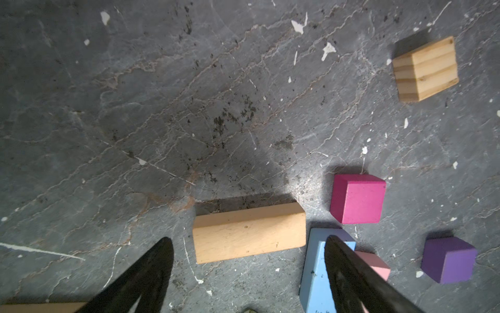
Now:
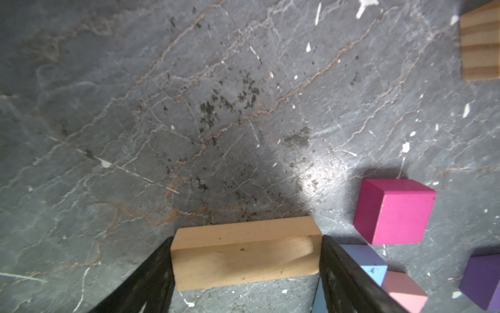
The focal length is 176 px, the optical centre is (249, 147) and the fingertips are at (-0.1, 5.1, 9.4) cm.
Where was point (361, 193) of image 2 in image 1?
[334, 185]
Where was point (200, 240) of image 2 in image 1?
[212, 220]
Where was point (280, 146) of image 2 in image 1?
[272, 149]
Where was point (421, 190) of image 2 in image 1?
[375, 181]
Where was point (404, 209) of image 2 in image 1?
[363, 195]
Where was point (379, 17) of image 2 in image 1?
[337, 60]
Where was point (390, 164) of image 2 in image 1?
[354, 163]
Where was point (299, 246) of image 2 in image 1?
[289, 223]
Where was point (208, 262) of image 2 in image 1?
[221, 238]
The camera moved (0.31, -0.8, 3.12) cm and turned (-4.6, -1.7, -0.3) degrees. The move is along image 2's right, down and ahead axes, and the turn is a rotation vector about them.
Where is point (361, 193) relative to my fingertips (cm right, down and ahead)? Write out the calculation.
In image 1: (334, 185)
Lens distortion: small
Corrected for the turn = (334, 185) rotated by (4.6, 1.7, 0.3) degrees = (339, 171)
Parallax in x = 339 − 361 = -22 px
Pixels from centre = 339 − 249 = 90 px
Depth = (focal length × move right − pixels from centre × move ahead) / parallax = (176 × 0.31 − 90 × 3.12) / (-22) = (54.56 − 280.8) / (-22) = -226.24 / (-22) = 10.3 cm
Right of the camera ≈ 6.6 cm
Down from the camera ≈ 2.5 cm
Offset = (right, down, depth) − fingertips = (6.6, 2.5, 10.3) − (-0.1, 5.1, 9.4) = (6.7, -2.6, 0.9) cm
Between the fingers? no
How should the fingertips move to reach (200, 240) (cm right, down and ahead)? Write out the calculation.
In image 1: (212, 220)
Lens distortion: small
Corrected for the turn = (212, 220) rotated by (4.6, 1.7, 0.3) degrees = (218, 203)
Parallax in y = 203 − 240 = -37 px
Pixels from centre = 203 − 147 = 56 px
Depth = (focal length × move down − pixels from centre × move ahead) / parallax = (176 × (-0.8) − 56 × 3.12) / (-37) = (-140.8 − 174.72) / (-37) = -315.52 / (-37) = 8.5 cm
Right of the camera ≈ -2.4 cm
Down from the camera ≈ 4.2 cm
Offset = (right, down, depth) − fingertips = (-2.4, 4.2, 8.5) − (-0.1, 5.1, 9.4) = (-2.3, -0.9, -0.9) cm
Between the fingers? maybe
